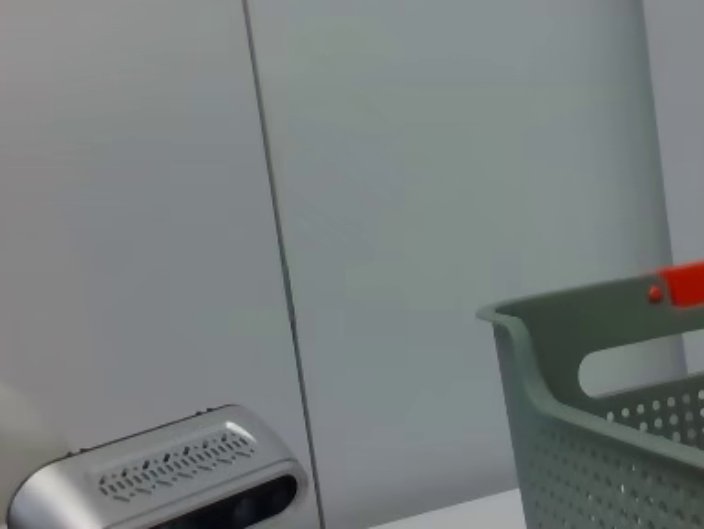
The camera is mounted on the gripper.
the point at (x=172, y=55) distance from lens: 0.837 m
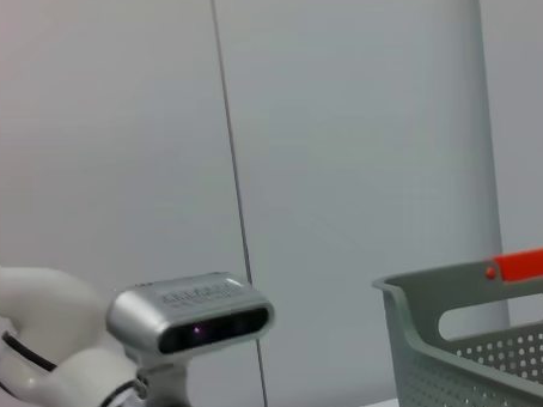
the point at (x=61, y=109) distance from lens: 0.810 m
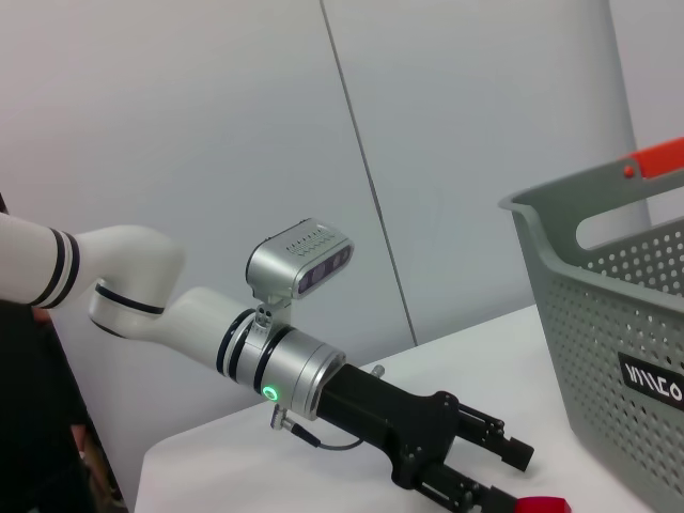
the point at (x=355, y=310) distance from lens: 0.819 m
